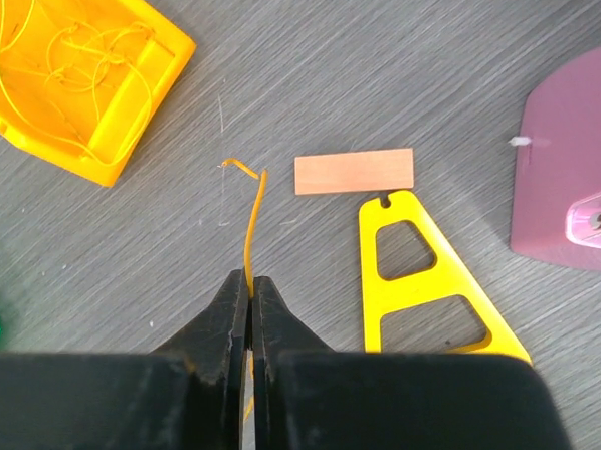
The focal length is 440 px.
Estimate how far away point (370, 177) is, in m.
0.28
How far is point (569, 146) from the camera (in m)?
0.21
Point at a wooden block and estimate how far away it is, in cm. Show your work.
Position in the image: (376, 169)
Endpoints: (294, 176), (412, 168)
Apparent span = sqrt((412 - 294)^2 + (176 - 168)^2) = 118 px
True span ≈ 7.4 cm
Depth = focal length * true span / apparent span = 440 * 7.4 / 118 = 27.6 cm
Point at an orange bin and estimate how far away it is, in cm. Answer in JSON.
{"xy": [62, 62], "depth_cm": 35.8}
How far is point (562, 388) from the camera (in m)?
0.26
